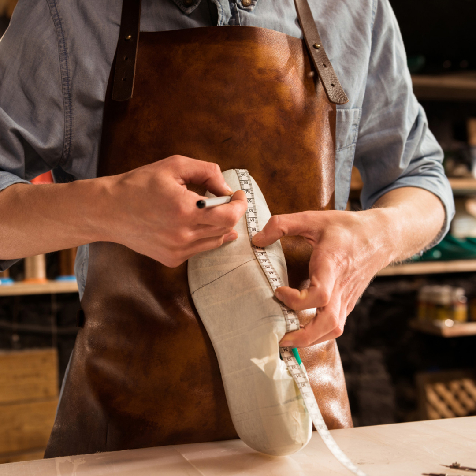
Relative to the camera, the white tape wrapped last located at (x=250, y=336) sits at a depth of 69.0 centimetres.
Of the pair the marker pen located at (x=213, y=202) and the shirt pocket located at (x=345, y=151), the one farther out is the shirt pocket.
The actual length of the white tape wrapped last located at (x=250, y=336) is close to 28.5 centimetres.
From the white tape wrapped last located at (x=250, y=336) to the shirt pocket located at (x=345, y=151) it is 31.5 centimetres.
